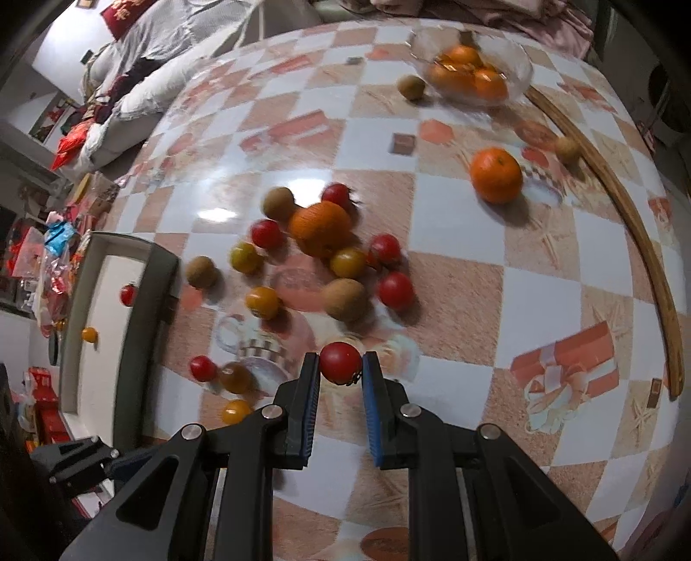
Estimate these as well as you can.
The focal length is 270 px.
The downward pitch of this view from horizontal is 69°.
